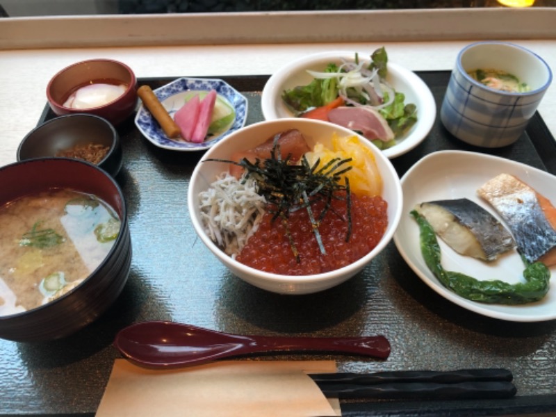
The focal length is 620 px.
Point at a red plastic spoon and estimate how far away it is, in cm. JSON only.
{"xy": [222, 344], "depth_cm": 38.0}
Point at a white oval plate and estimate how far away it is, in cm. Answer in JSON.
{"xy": [394, 78], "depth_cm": 56.8}
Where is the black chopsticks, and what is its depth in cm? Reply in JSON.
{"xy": [419, 383], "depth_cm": 36.6}
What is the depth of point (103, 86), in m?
0.547
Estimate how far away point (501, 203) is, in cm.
46.5
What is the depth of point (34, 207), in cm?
41.2
